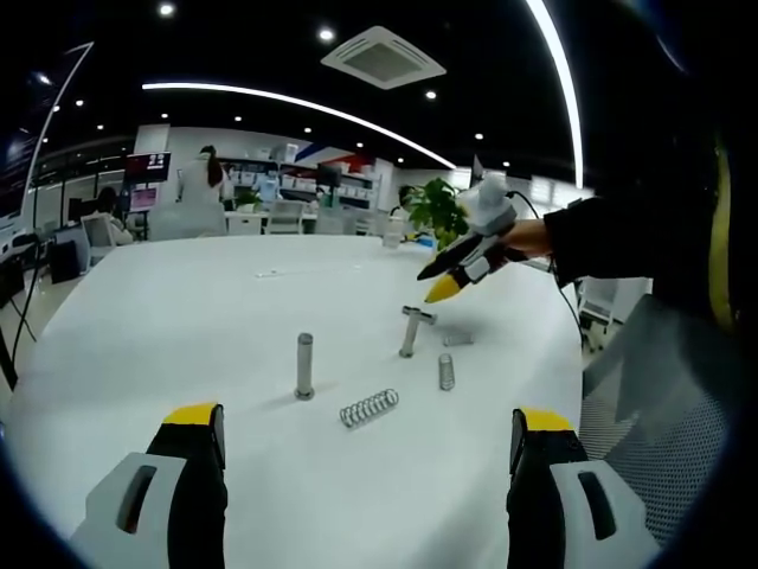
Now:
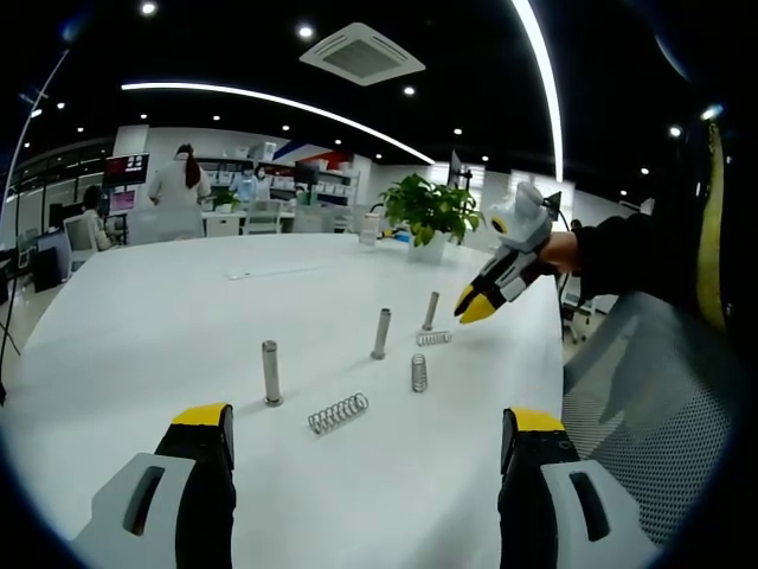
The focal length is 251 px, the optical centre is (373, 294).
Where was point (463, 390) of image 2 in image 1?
[488, 390]
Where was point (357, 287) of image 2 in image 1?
[382, 288]
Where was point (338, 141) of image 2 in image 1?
[359, 144]
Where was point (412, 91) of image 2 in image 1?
[433, 95]
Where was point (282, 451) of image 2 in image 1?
[312, 443]
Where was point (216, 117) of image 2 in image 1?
[237, 118]
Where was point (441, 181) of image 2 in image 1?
[463, 186]
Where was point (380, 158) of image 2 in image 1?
[402, 162]
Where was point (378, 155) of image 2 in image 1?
[400, 159]
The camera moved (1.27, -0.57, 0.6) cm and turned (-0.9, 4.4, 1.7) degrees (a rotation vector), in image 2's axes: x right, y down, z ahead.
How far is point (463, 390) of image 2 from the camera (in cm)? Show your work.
Match in image 1: (488, 390)
Lens distortion: too large to triangulate
Depth ~ 23.9 cm
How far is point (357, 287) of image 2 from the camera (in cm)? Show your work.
Match in image 1: (382, 288)
Lens distortion: small
With the camera's turn undone = (382, 288) rotated by (0.9, -4.4, -1.7) degrees = (362, 284)
Parallax in x = 362 - 357 = 5 px, too small to triangulate
Depth ~ 52.0 cm
